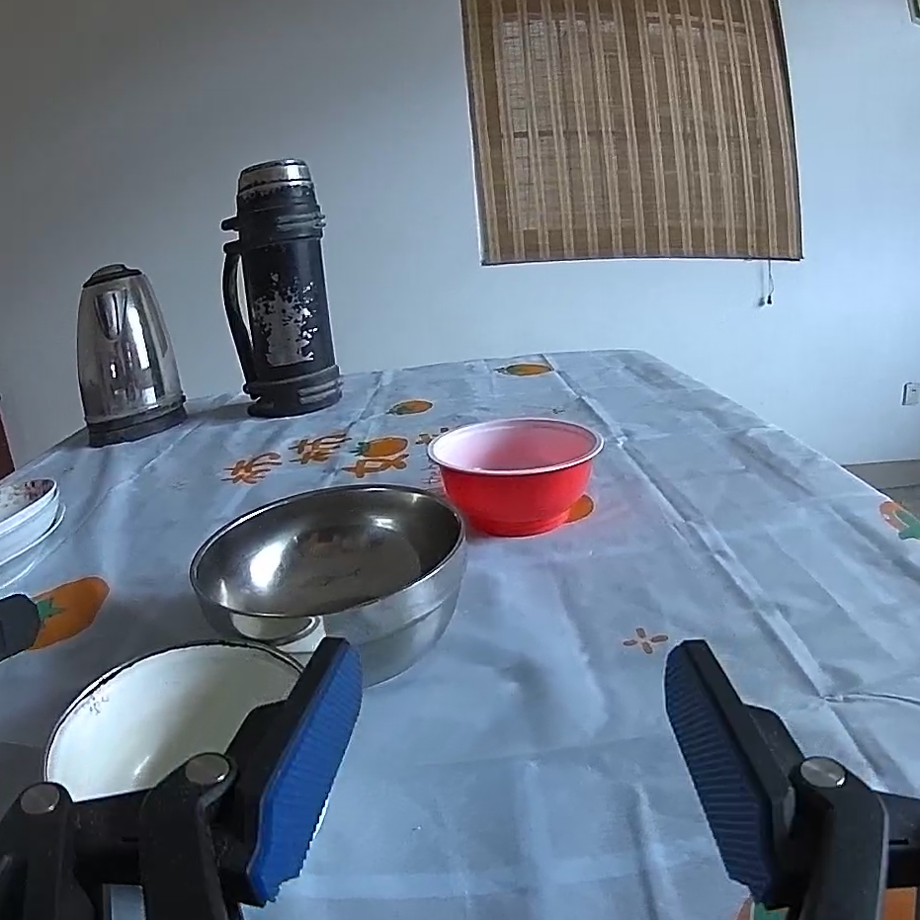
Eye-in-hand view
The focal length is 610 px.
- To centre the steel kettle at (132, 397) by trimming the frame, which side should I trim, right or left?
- right
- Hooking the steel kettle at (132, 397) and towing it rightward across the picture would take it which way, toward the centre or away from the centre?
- toward the centre
